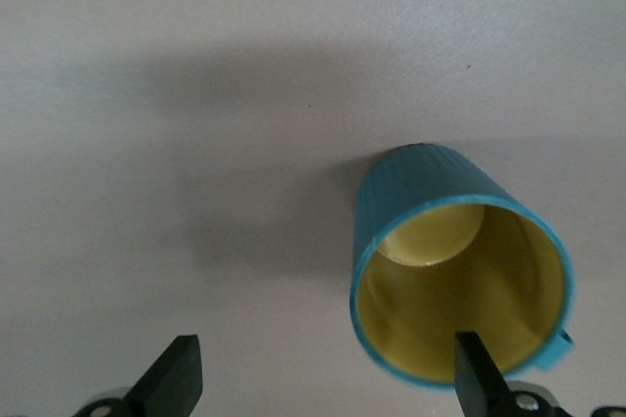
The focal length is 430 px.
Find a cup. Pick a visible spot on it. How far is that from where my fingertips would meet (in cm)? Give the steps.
Where the fingertips would meet: pixel (328, 340), depth ≈ 16.4 cm
Cup: pixel (454, 257), depth ≈ 25.5 cm
Ahead = object depth − fingertip depth = 25.5 − 16.4 = 9.1 cm
Right of the fingertips ≈ 6.9 cm
Down from the fingertips ≈ -1.6 cm
Distance = √(ahead² + right² + down²) = √(9.1² + 6.9² + (-1.6)²) = 11.5 cm
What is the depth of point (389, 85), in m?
0.23
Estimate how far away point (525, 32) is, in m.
0.22
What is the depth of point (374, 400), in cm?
29.7
